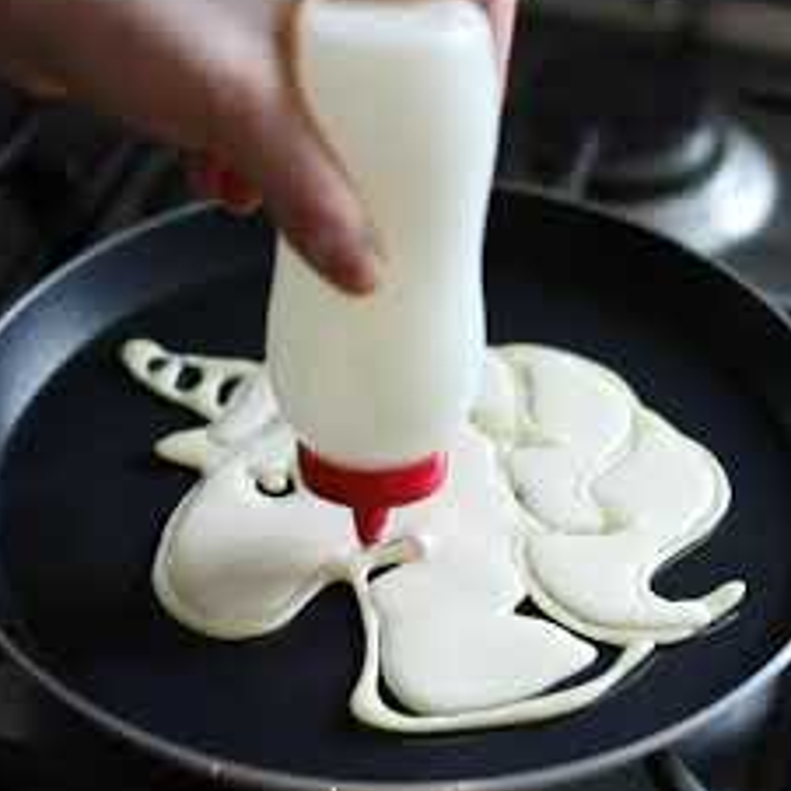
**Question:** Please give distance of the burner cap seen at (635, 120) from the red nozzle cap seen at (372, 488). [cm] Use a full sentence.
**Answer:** The direct distance between the burner cap seen at (635, 120) and the red nozzle cap seen at (372, 488) works out to 24.4 cm.

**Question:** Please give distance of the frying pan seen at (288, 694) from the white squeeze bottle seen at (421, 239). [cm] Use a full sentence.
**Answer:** The direct distance between the frying pan seen at (288, 694) and the white squeeze bottle seen at (421, 239) works out to 14.0 cm.

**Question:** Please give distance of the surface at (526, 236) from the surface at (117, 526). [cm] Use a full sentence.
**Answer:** The direct distance between the surface at (526, 236) and the surface at (117, 526) works out to 17.7 cm.

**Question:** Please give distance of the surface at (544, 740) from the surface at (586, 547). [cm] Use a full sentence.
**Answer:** The direct distance between the surface at (544, 740) and the surface at (586, 547) works out to 7.1 cm.

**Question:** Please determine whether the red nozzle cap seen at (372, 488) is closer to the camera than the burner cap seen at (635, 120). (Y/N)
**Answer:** Y

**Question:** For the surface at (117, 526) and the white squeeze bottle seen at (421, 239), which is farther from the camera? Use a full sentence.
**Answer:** As for the surface at (117, 526) and the white squeeze bottle seen at (421, 239), the farther away is the surface at (117, 526).

